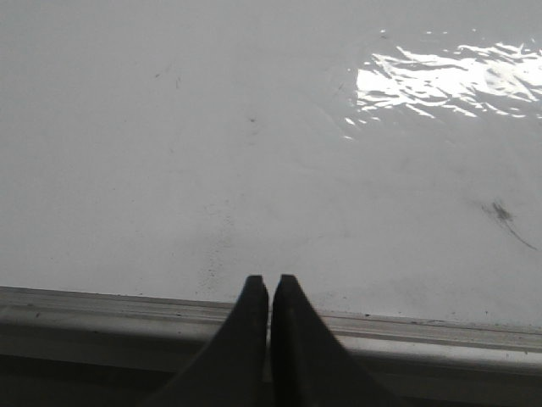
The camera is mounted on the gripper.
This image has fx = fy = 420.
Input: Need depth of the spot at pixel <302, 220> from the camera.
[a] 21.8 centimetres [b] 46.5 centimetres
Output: a
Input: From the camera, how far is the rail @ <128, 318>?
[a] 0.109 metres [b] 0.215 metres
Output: b
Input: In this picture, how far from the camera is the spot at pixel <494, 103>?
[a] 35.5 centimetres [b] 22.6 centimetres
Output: b
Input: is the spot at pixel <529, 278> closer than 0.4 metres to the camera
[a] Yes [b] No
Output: a
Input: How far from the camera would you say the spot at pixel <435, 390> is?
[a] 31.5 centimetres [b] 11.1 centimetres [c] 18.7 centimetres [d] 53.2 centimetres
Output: c
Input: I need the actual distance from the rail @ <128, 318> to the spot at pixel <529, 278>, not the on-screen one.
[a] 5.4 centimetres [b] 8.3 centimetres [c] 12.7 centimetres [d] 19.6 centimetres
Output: d
